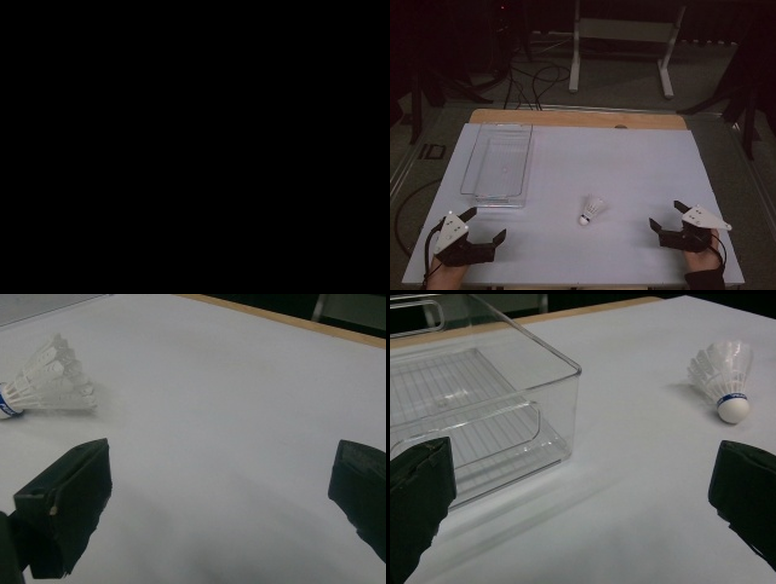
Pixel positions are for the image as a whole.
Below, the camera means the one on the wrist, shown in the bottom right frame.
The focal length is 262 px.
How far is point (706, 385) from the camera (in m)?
0.273
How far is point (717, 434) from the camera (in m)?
0.244
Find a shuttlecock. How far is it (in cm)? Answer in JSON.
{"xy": [726, 380], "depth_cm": 25.7}
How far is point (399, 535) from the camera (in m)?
0.061
